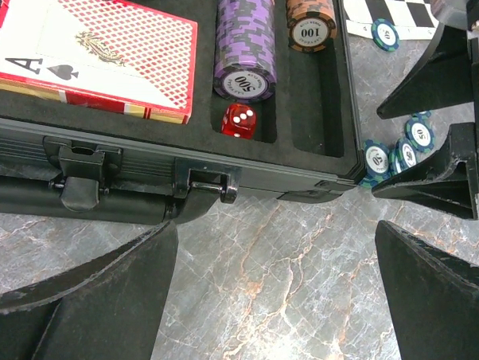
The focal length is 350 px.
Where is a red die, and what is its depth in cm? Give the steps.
Pixel: (239, 123)
Opposite edges: (224, 117), (256, 123)
Size in pixels = √((256 - 224)² + (123 - 117)²) = 33 px
Real size ≈ 2.0 cm
Depth = focal length × real size / size in pixels = 350 × 2.0 / 33 = 21.2 cm
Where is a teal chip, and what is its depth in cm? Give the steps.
Pixel: (383, 33)
Opposite edges: (373, 23), (397, 47)
Size in pixels = √((397 - 373)² + (47 - 23)²) = 34 px
Real size ≈ 3.9 cm
Depth = focal length × real size / size in pixels = 350 × 3.9 / 34 = 40.1 cm
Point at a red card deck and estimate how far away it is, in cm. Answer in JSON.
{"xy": [82, 50], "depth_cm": 16.6}
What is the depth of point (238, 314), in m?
0.233
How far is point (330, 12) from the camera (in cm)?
25.0
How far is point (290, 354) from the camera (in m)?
0.240
